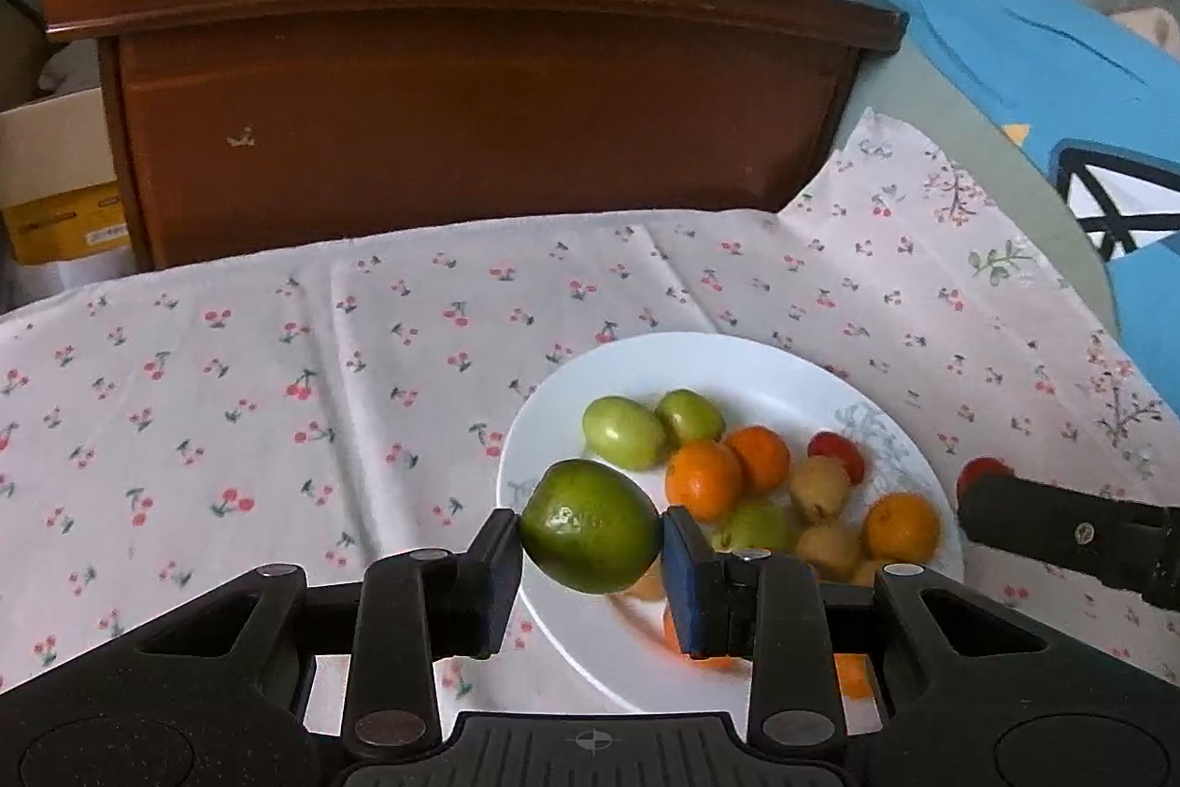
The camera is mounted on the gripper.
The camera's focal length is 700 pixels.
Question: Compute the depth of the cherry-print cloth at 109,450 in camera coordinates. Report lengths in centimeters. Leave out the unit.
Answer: 24.4

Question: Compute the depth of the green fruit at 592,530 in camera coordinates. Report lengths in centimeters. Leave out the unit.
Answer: 14.0

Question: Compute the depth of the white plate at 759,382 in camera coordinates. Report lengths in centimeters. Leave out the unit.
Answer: 33.6

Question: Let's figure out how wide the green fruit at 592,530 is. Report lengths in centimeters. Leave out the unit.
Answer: 2.9

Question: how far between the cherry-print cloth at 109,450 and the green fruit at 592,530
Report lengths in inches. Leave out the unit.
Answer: 9.1

